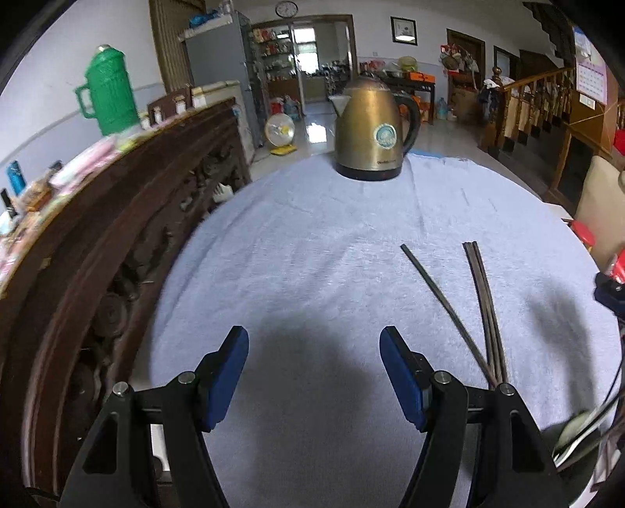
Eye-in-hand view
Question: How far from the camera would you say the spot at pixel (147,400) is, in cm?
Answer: 6

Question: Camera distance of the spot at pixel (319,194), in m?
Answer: 0.44

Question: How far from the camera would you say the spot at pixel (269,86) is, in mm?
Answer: 3165

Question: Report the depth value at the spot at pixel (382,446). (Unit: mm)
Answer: 158

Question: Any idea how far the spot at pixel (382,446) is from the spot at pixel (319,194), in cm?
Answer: 41

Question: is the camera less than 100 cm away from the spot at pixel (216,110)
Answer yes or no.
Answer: Yes

